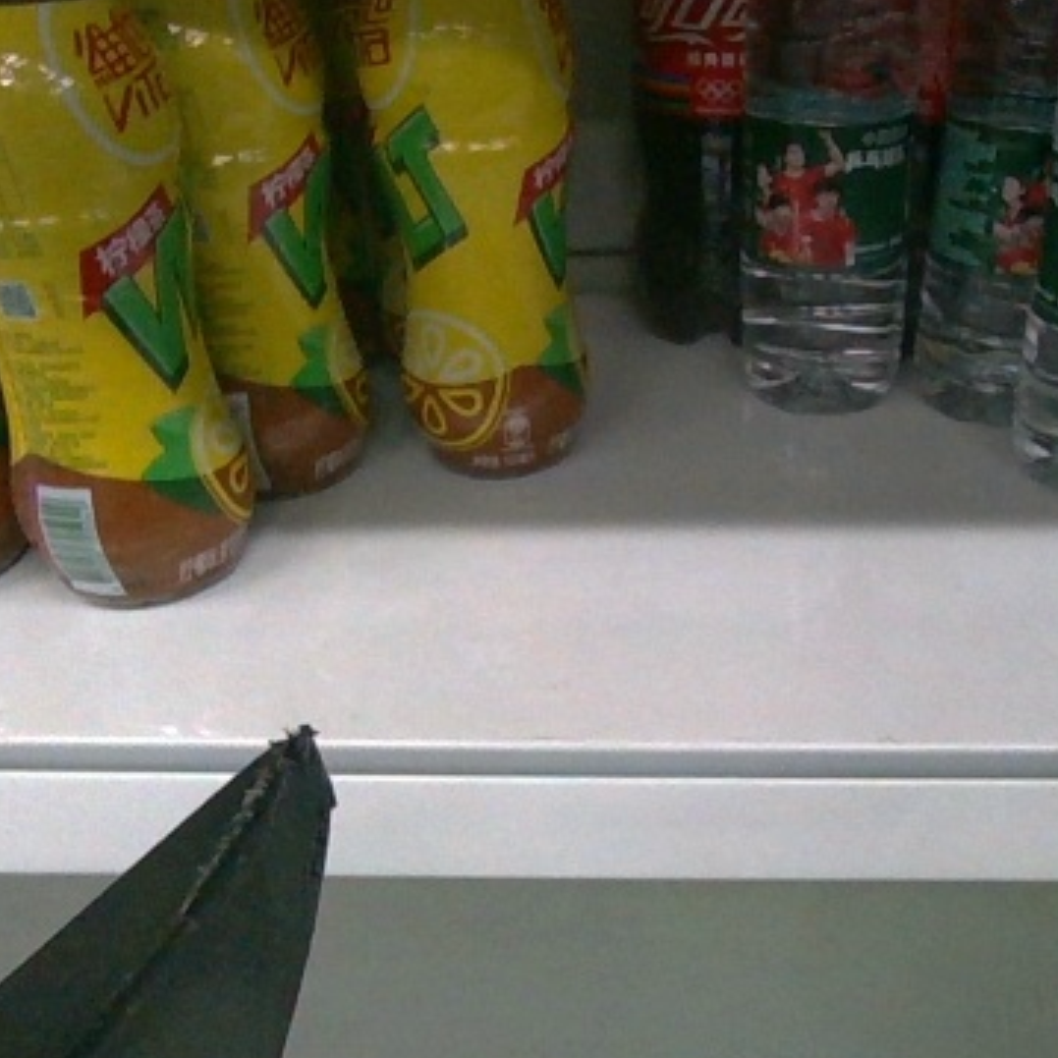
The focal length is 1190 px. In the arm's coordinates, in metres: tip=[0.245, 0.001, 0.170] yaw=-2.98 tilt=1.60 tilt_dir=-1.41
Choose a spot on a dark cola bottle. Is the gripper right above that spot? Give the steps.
Dark cola bottle: pixel (694, 83)
Where the gripper would land: below the image
Error right in the image ≈ -0.009 m
Error up in the image ≈ 0.415 m
Image right, in the arm's axes = (cos(yaw), sin(yaw)) = (cos(-2.98), sin(-2.98)) = (-0.987, -0.161)
Image up, in the arm's axes = (-sin(yaw), cos(yaw)) = (0.161, -0.987)
Move = error right × image right + error up × image up = -0.009 × (-0.987, -0.161) + 0.415 × (0.161, -0.987) = (0.076, -0.408) m
New position = tip + move = (0.245, 0.001) + (0.076, -0.408) = (0.321, -0.407) m
Distance to move = √(0.076² + (-0.408)²) = 0.415 m
Lined up (within 0.02 m)? 0.415 ≥ 0.02, so no
